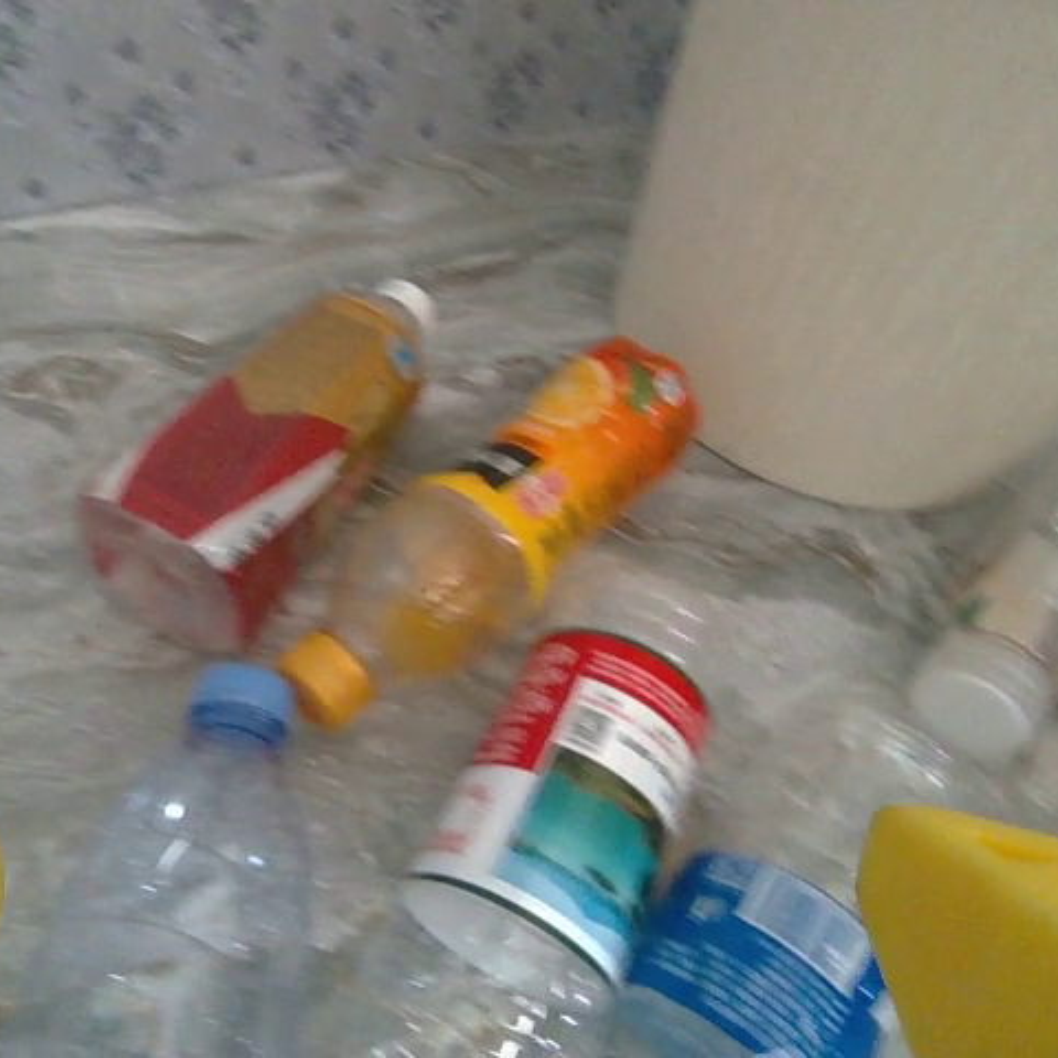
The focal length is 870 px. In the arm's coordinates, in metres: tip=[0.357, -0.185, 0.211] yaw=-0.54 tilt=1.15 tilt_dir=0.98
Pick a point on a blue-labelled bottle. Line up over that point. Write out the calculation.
Blue-labelled bottle: at (746, 959)
Where the gripper would land: below the image
Error right in the image ≈ 0.095 m
Error up in the image ≈ 0.022 m
Image right, in the arm's axes = (cos(yaw), sin(yaw)) = (cos(-0.54), sin(-0.54)) = (0.858, -0.514)
Image up, in the arm's axes = (-sin(yaw), cos(yaw)) = (0.514, 0.858)
Move = error right × image right + error up × image up = 0.095 × (0.858, -0.514) + 0.022 × (0.514, 0.858) = (0.093, -0.030) m
Target = tip + move = (0.357, -0.185) + (0.093, -0.030) = (0.450, -0.215) m
Length of the move = √(0.093² + (-0.030)²) = 0.098 m
Lined up already (within 0.02 m)? 0.098 ≥ 0.02, so no
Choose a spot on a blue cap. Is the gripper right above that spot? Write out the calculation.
Blue cap: at (243, 702)
Where the gripper would land: below the image
Error right in the image ≈ -0.039 m
Error up in the image ≈ 0.093 m
Image right, in the arm's axes = (cos(yaw), sin(yaw)) = (cos(-0.54), sin(-0.54)) = (0.858, -0.514)
Image up, in the arm's axes = (-sin(yaw), cos(yaw)) = (0.514, 0.858)
Move = error right × image right + error up × image up = -0.039 × (0.858, -0.514) + 0.093 × (0.514, 0.858) = (0.014, 0.100) m
Target = tip + move = (0.357, -0.185) + (0.014, 0.100) = (0.371, -0.085) m
Length of the move = √(0.014² + 0.100²) = 0.101 m
Lined up (within 0.02 m)? 0.101 ≥ 0.02, so no
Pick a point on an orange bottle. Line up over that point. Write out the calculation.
Orange bottle: at (514, 497)
Where the gripper would land: below the image
Error right in the image ≈ 0.046 m
Error up in the image ≈ 0.167 m
Image right, in the arm's axes = (cos(yaw), sin(yaw)) = (cos(-0.54), sin(-0.54)) = (0.858, -0.514)
Image up, in the arm's axes = (-sin(yaw), cos(yaw)) = (0.514, 0.858)
Move = error right × image right + error up × image up = 0.046 × (0.858, -0.514) + 0.167 × (0.514, 0.858) = (0.125, 0.120) m
Target = tip + move = (0.357, -0.185) + (0.125, 0.120) = (0.482, -0.065) m
Length of the move = √(0.125² + 0.120²) = 0.173 m
Lined up already (within 0.02 m)? 0.173 ≥ 0.02, so no
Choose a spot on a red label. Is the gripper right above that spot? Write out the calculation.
Red label: at (261, 452)
Where the gripper would land: below the image
Error right in the image ≈ -0.042 m
Error up in the image ≈ 0.174 m
Image right, in the arm's axes = (cos(yaw), sin(yaw)) = (cos(-0.54), sin(-0.54)) = (0.858, -0.514)
Image up, in the arm's axes = (-sin(yaw), cos(yaw)) = (0.514, 0.858)
Move = error right × image right + error up × image up = -0.042 × (0.858, -0.514) + 0.174 × (0.514, 0.858) = (0.053, 0.171) m
Target = tip + move = (0.357, -0.185) + (0.053, 0.171) = (0.410, -0.014) m
Length of the move = √(0.053² + 0.171²) = 0.179 m
Lined up (within 0.02 m)? 0.179 ≥ 0.02, so no
